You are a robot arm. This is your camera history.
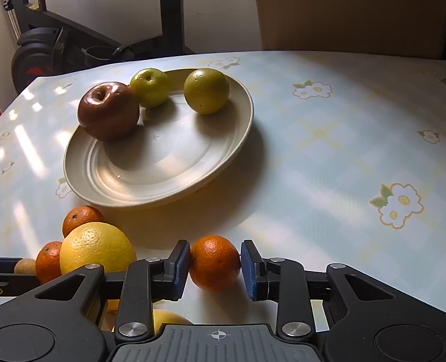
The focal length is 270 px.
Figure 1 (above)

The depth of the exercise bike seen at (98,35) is 0.758 m.
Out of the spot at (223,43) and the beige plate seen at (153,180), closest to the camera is the beige plate seen at (153,180).
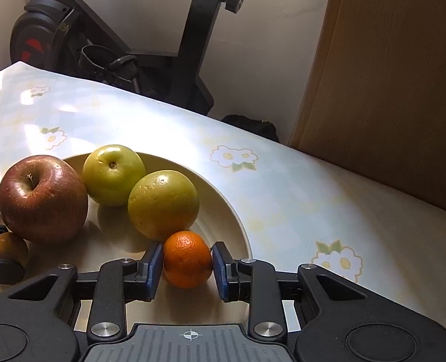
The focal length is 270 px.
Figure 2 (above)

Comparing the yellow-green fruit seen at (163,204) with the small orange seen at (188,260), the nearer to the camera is the small orange.
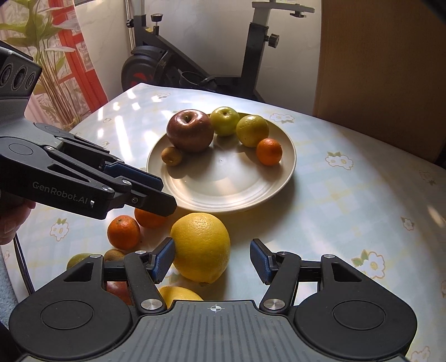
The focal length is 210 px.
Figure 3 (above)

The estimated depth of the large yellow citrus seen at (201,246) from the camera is 0.135 m.
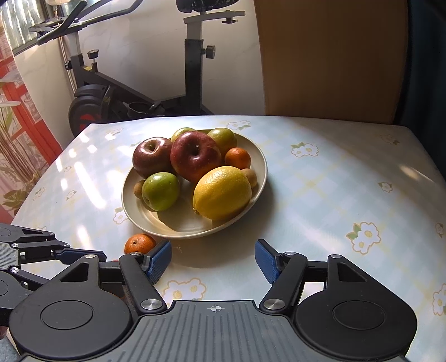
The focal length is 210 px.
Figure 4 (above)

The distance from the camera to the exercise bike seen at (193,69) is 0.662 m.
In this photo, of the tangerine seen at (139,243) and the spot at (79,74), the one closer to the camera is the tangerine seen at (139,243).
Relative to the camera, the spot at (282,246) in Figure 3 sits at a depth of 0.204 m.
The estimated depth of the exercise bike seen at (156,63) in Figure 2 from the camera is 0.676 m.
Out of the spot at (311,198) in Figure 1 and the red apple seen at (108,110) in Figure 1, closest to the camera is the spot at (311,198) in Figure 1.
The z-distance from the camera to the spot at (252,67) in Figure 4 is 0.859 m.
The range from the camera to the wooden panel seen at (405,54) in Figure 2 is 0.203 m.
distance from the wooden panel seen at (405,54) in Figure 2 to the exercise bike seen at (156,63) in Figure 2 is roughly 0.619 m
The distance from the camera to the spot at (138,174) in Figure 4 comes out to 0.279 m.
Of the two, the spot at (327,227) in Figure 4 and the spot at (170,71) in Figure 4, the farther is the spot at (170,71) in Figure 4.
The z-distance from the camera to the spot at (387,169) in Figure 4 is 0.240 m.
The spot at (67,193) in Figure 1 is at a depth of 0.261 m.
